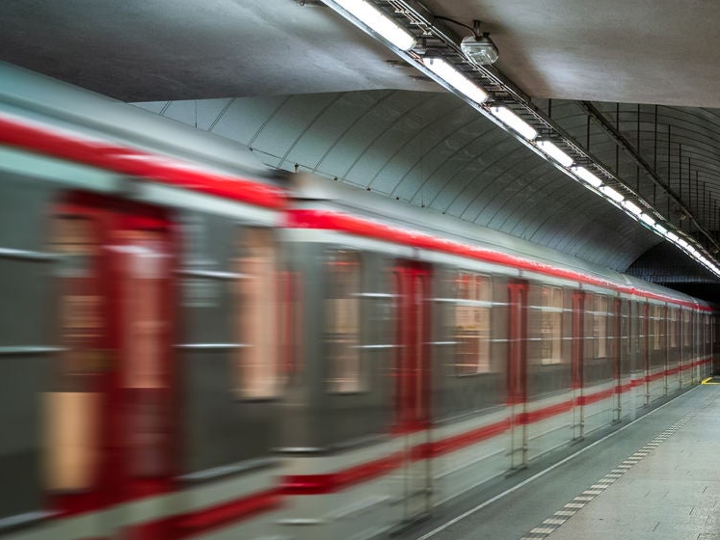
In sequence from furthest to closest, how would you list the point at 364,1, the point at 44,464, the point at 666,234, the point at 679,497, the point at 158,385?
1. the point at 666,234
2. the point at 679,497
3. the point at 364,1
4. the point at 158,385
5. the point at 44,464

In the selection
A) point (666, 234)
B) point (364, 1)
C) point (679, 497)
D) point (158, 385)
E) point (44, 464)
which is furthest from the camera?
point (666, 234)

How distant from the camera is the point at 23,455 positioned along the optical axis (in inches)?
203

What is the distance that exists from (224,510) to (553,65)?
6143 millimetres

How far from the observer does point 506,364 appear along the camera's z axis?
15.8 m

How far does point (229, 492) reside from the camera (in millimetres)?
7355

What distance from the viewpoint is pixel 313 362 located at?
879 cm

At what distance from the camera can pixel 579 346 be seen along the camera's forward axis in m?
21.3

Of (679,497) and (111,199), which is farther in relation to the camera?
(679,497)

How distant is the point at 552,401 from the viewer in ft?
61.9

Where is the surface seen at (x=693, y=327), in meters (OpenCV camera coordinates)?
(10.55, 1.85, 47.31)

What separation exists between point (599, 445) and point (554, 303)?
3.32m

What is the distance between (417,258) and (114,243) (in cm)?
574

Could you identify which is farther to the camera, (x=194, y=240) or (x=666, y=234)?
(x=666, y=234)

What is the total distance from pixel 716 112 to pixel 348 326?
15.3 metres

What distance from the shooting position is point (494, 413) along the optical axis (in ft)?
49.7

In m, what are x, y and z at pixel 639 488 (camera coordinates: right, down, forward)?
(2.95, 2.33, 15.69)

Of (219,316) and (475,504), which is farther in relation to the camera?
(475,504)

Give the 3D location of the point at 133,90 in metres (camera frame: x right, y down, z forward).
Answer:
(-2.32, -1.84, 14.56)

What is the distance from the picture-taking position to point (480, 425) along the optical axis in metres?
14.4

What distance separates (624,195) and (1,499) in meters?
18.9

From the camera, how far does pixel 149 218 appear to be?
21.0 ft

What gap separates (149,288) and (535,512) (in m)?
7.81
